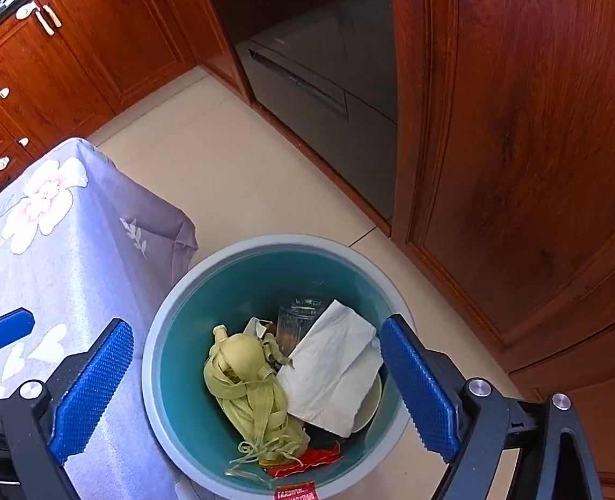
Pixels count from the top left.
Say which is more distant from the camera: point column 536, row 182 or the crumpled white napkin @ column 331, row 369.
The crumpled white napkin @ column 331, row 369.
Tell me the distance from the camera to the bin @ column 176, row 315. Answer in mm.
About 288 millimeters.
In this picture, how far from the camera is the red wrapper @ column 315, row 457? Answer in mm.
About 275 millimeters.
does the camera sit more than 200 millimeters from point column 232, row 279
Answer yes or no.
Yes.
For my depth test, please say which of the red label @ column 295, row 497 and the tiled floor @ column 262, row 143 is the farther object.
The tiled floor.
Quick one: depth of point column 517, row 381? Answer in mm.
About 472 millimeters.
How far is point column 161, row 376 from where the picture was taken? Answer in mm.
About 262 millimeters.
